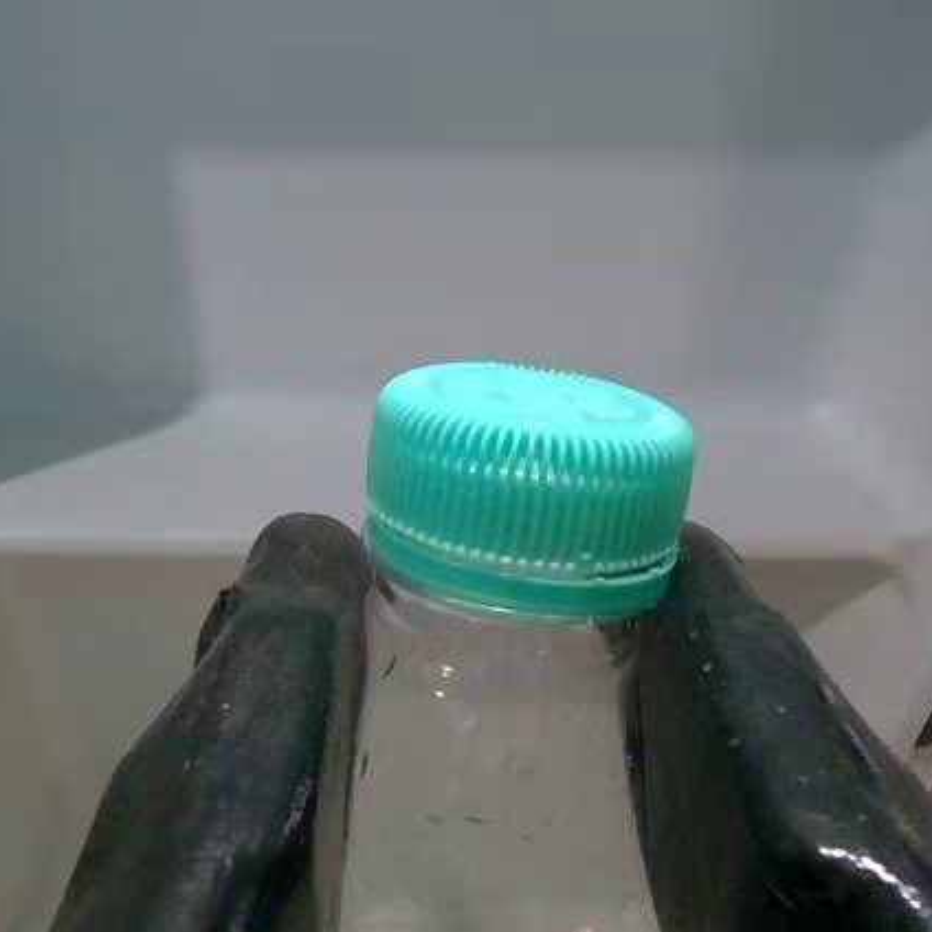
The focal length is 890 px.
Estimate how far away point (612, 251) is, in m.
0.26
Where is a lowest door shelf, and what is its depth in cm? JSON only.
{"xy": [238, 493], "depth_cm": 25.3}
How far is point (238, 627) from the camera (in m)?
0.07
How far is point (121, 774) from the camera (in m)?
0.06
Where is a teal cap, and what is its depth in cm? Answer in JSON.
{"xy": [530, 484], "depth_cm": 7.2}
